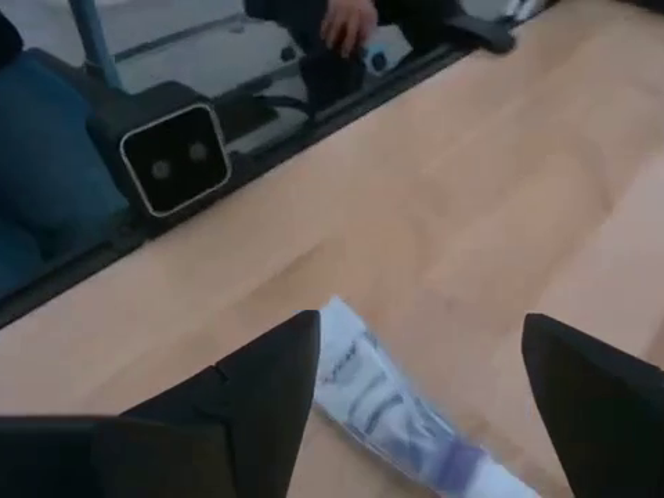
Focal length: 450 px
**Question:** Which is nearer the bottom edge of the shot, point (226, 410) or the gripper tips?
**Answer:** point (226, 410)

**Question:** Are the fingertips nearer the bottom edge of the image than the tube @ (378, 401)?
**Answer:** no

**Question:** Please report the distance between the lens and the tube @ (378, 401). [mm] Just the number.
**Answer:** 146

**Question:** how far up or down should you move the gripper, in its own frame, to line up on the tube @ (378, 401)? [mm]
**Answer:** 41 down

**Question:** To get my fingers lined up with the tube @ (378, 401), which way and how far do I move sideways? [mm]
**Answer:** 14 left

